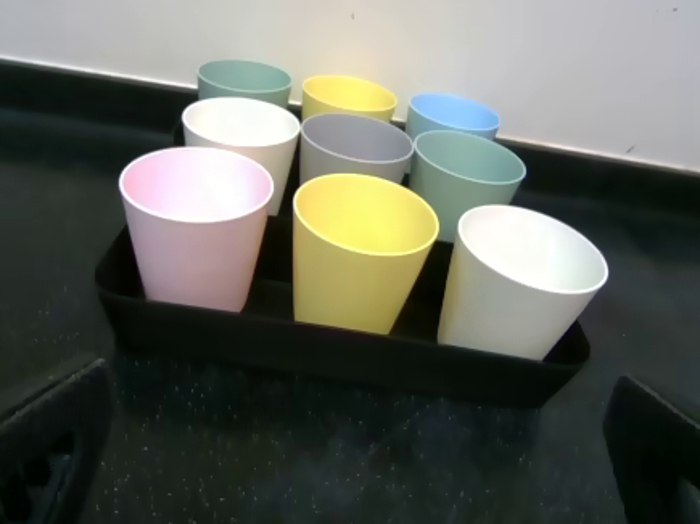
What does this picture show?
Nine pastel-coloured cups stand in three rows in a black tray on a dark speckled surface, with parts of a black gripper at the lower corners.
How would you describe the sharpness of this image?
Slightly soft and grainy
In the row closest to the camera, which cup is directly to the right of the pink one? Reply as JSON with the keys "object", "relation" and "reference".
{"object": "yellow cup", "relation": "right of", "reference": "pink cup"}
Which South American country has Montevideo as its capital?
Montevideo is the capital of Uruguay.
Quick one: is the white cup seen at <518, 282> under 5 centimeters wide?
No
